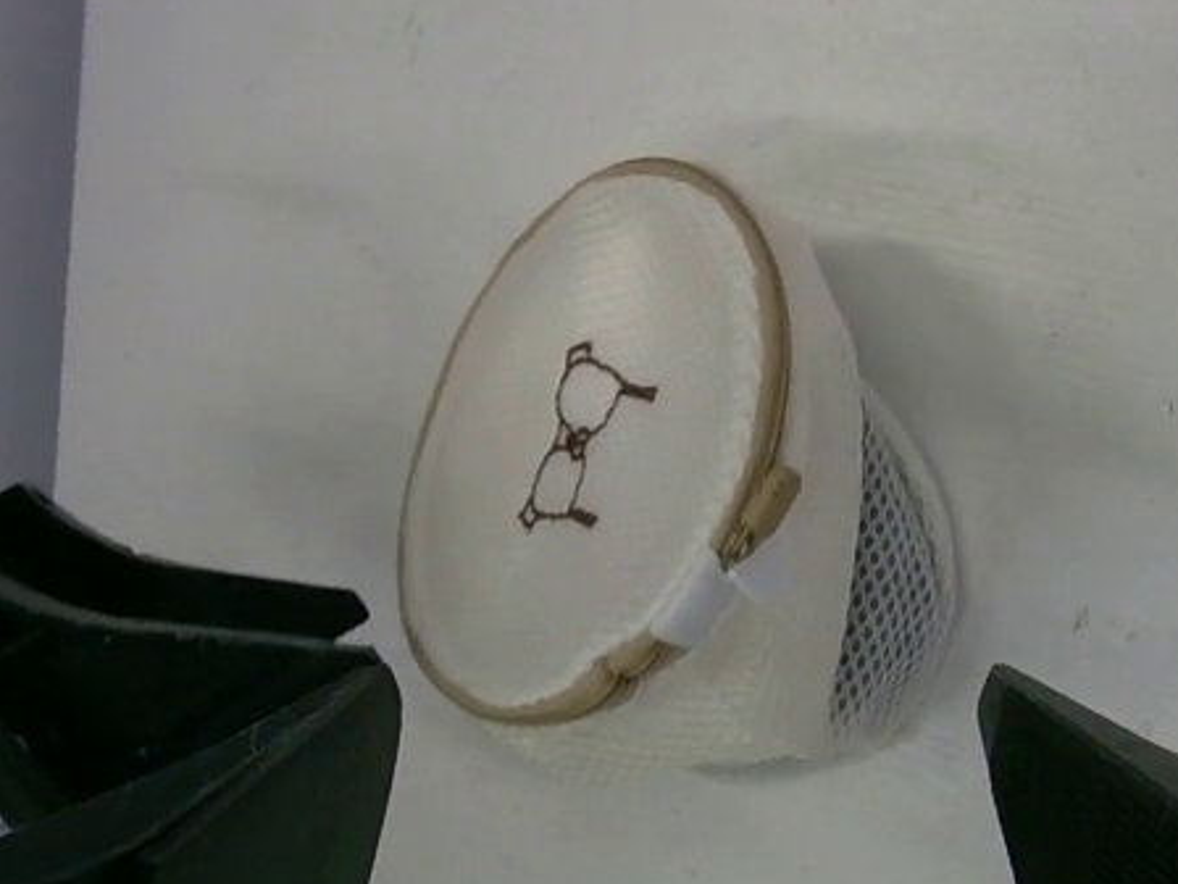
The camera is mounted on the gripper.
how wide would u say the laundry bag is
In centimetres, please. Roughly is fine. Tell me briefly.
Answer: Probably around 16 cm.
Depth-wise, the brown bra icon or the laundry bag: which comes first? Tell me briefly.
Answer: The nearer one is the laundry bag.
